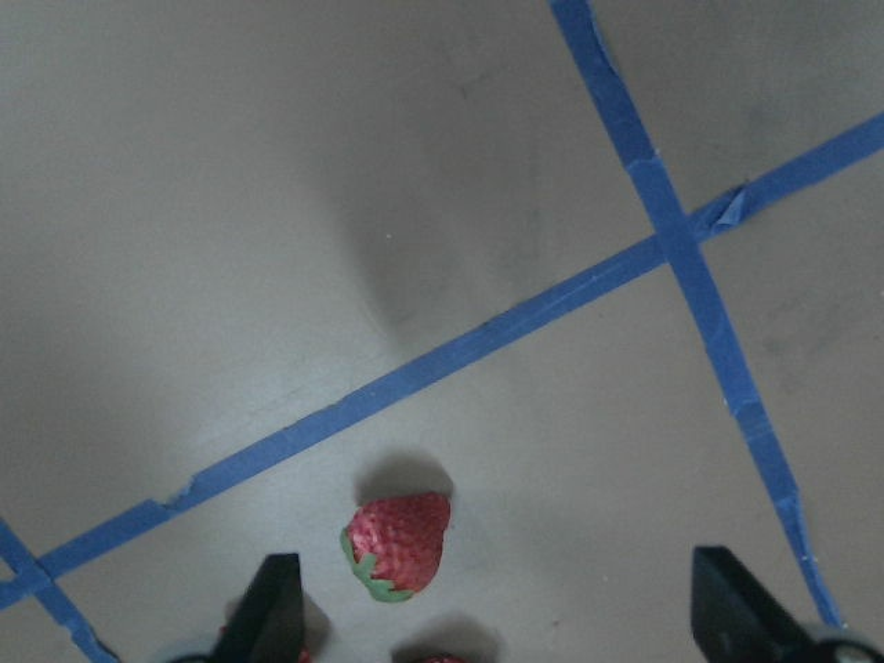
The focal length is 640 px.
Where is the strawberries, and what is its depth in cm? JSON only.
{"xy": [397, 543], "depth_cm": 19.2}
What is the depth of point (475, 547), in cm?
22.4
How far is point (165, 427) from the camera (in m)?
0.21
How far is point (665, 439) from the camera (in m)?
0.21
